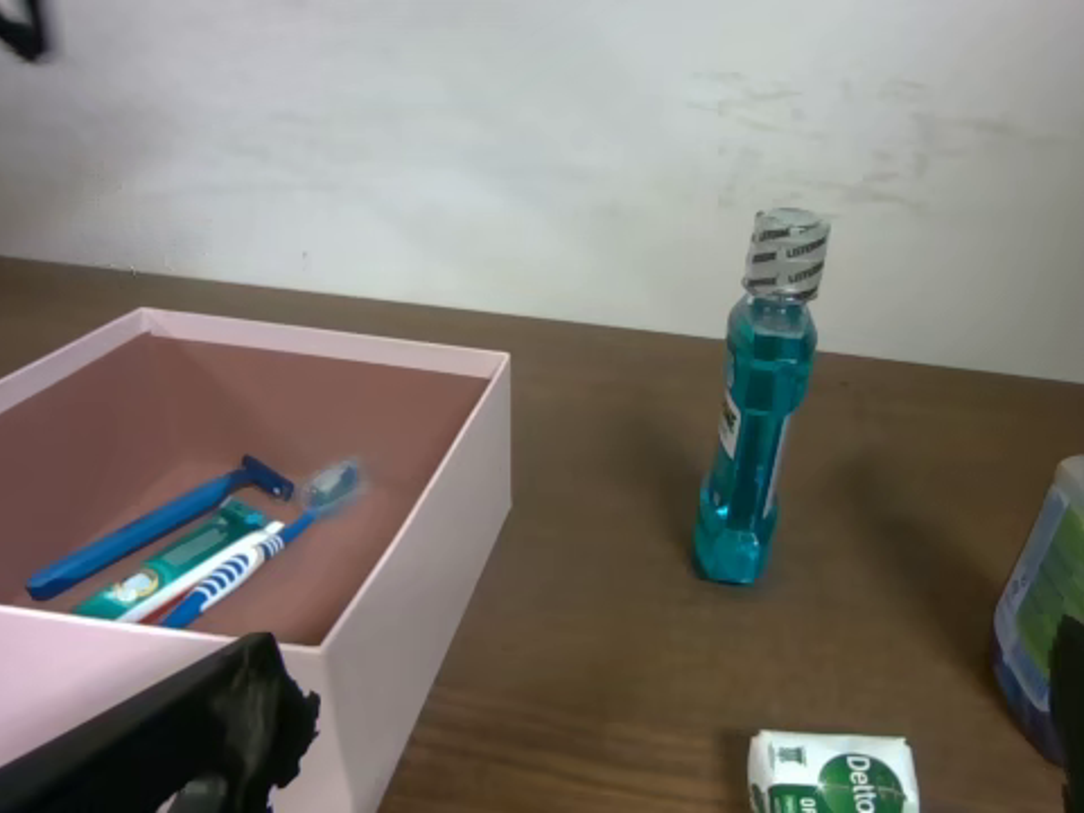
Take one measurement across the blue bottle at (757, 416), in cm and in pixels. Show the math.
Physical size ≈ 17.5 cm
Opposite edges: (731, 581), (791, 211)
Size in pixels = √((791 - 731)² + (581 - 211)²) = 375 px
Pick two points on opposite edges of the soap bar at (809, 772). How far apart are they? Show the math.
Physical size ≈ 5.4 cm
Opposite edges: (748, 772), (913, 772)
Size in pixels = 913 - 748 = 165 px
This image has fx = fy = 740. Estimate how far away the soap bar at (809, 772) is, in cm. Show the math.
Depth = focal length · physical size / size in pixels = 740 · 5.4 / 165 = 24.2 cm
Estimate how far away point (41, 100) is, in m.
0.592
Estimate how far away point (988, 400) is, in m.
0.572
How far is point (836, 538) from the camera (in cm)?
40.2
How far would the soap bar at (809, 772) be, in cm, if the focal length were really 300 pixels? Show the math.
Depth = focal length · physical size / size in pixels = 300 · 5.4 / 165 = 9.8 cm
